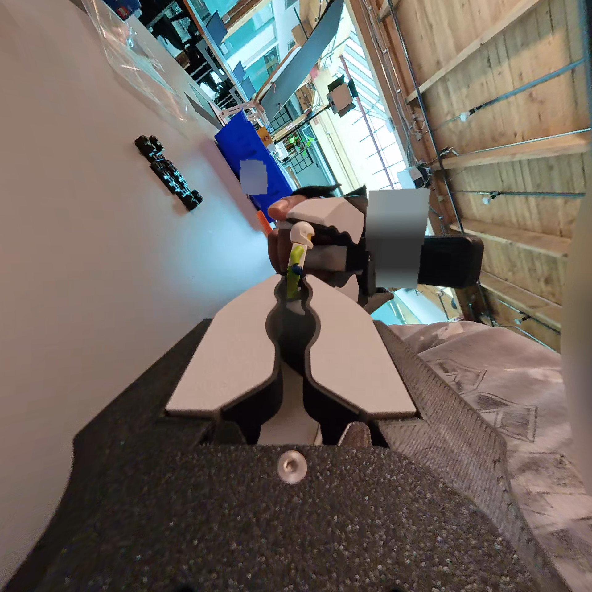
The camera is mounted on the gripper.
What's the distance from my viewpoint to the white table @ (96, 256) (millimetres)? It's about 147 mm away.
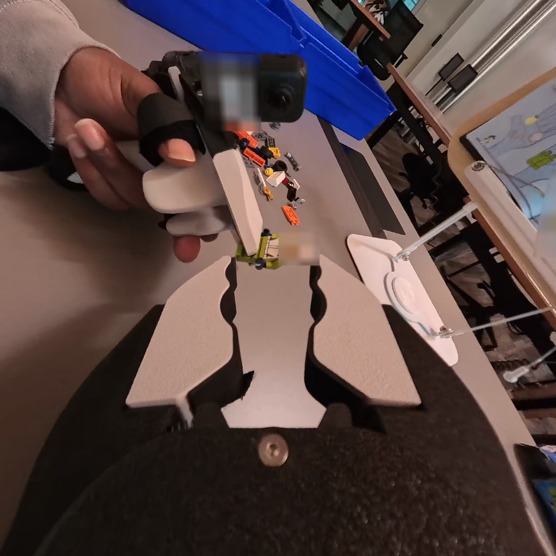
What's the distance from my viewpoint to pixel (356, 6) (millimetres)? It's about 2305 mm away.
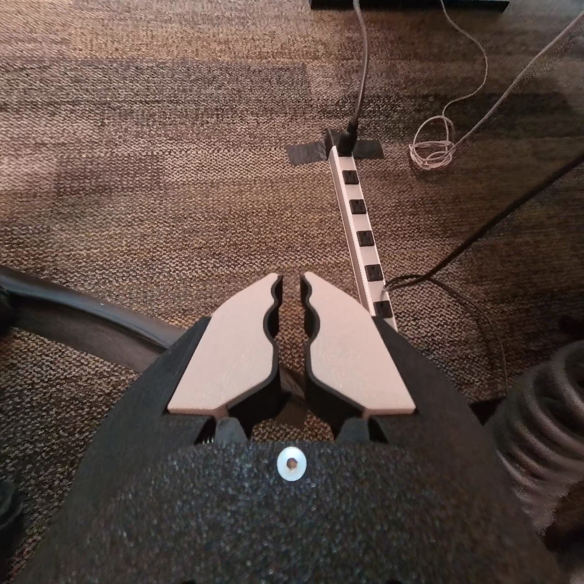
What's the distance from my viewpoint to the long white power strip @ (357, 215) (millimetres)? It's about 437 mm away.
